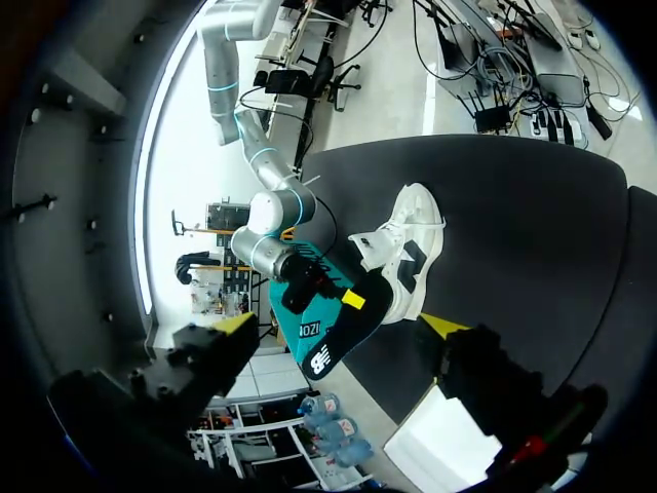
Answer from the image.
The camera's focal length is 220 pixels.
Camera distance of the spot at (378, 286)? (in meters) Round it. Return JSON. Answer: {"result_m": 0.40}
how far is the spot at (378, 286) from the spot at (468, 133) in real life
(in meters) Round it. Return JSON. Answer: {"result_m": 1.13}
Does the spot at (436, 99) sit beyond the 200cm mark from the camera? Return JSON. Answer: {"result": false}
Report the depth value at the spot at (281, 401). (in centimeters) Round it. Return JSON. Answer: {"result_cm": 230}
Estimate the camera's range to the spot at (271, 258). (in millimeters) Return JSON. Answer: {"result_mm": 465}
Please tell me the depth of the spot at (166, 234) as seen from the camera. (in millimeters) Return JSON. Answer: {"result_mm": 2606}
